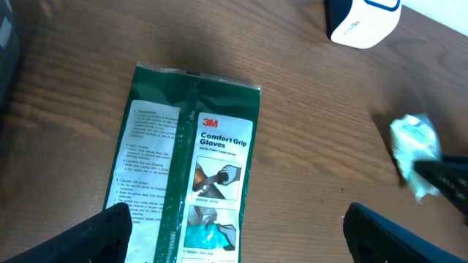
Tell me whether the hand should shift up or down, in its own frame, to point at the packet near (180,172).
down
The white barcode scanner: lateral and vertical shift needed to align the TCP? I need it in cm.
right: 17.9 cm, up: 6.9 cm
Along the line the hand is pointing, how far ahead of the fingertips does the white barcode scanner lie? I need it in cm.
about 29.6 cm
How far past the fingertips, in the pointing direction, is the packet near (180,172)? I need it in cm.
about 11.9 cm
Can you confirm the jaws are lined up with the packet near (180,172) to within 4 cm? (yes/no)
no
